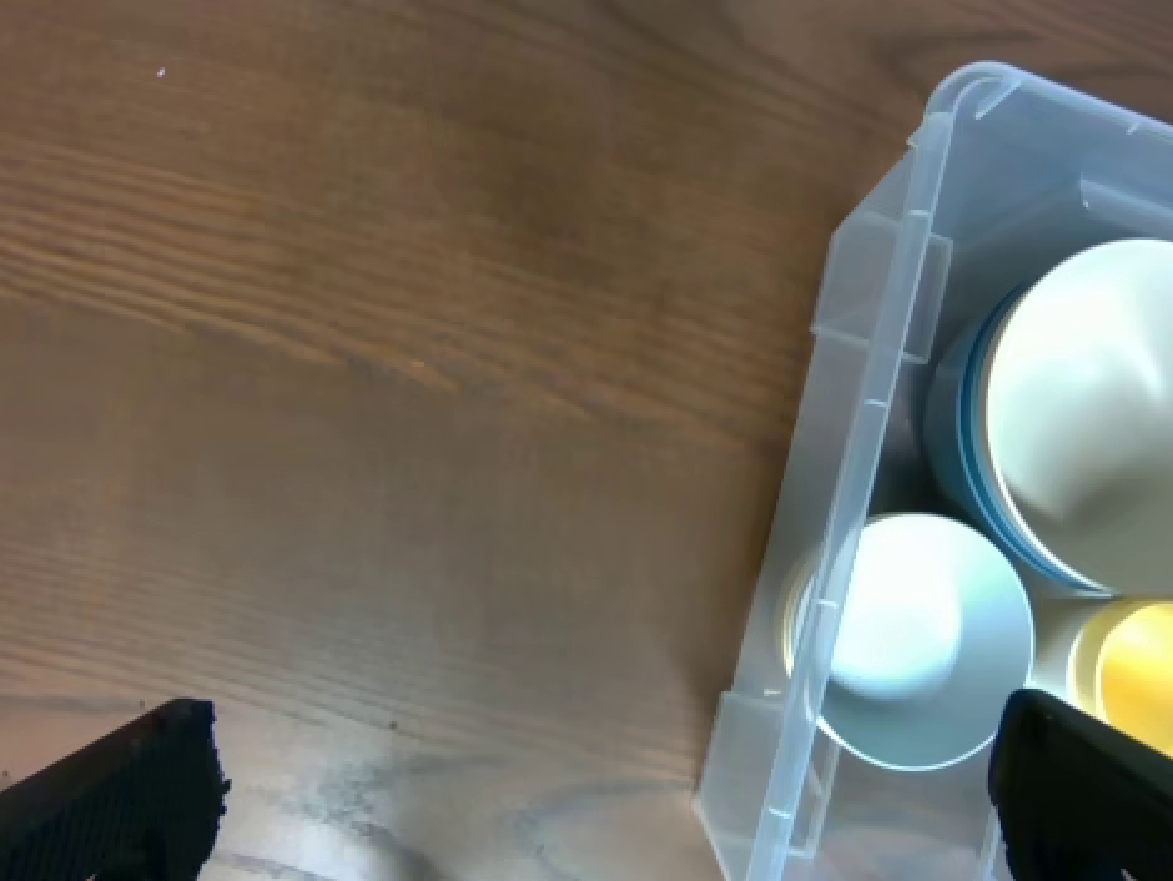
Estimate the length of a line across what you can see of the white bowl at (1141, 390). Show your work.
Real span ~ 16.6 cm
Opposite edges: (1143, 240), (1143, 592)
Apparent span = 592 - 240 = 352 px
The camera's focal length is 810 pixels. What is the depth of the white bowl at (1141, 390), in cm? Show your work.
Depth = focal length * real span / apparent span = 810 * 16.6 / 352 = 38.2 cm
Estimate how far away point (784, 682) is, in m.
0.359
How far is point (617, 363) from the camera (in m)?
0.445
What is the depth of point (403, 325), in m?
0.426
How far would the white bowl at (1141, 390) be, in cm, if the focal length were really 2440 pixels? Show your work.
Depth = focal length * real span / apparent span = 2440 * 16.6 / 352 = 115.1 cm
